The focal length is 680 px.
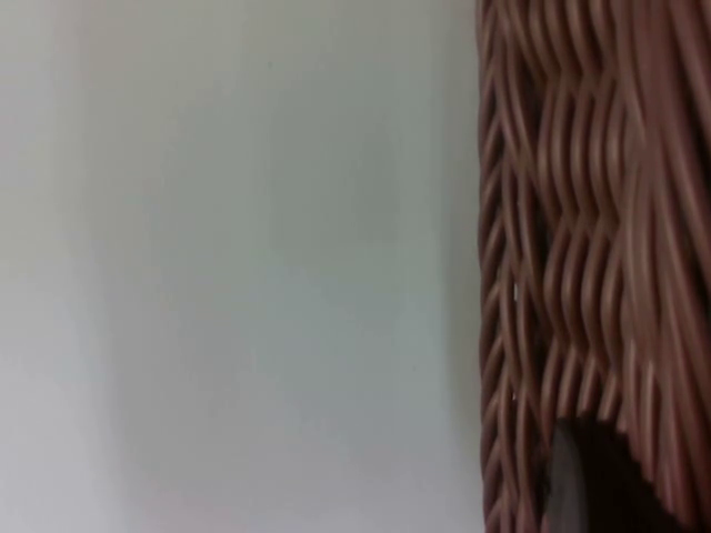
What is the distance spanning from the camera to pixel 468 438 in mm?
291

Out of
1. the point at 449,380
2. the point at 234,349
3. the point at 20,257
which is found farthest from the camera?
the point at 449,380

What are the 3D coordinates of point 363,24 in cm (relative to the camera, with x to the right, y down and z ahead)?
(0.1, -9.2, 24.8)

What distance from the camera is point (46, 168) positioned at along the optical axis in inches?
8.41

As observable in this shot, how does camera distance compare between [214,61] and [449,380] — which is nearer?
[214,61]

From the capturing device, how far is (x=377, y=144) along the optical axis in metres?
0.256

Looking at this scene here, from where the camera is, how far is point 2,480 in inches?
8.68

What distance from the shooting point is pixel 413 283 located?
0.270 m

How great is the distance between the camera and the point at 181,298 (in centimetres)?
23.5

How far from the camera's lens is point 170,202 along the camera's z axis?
230 millimetres

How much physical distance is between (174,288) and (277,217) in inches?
1.71

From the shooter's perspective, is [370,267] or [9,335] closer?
[9,335]

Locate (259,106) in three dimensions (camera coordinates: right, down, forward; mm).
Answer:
(-35, -60, 237)

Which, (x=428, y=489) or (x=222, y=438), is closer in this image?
(x=222, y=438)

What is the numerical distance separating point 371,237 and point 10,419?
0.450 feet

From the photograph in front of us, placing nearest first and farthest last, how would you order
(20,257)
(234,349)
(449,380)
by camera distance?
(20,257), (234,349), (449,380)

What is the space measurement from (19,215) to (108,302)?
0.124ft

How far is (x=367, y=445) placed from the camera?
0.272m

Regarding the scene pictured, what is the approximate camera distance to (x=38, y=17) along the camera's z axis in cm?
20.7

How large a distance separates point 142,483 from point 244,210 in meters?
0.102

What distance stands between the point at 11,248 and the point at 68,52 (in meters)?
0.063

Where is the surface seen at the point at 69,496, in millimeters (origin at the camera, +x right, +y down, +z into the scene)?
(-97, 73, 229)

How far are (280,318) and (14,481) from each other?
101 millimetres
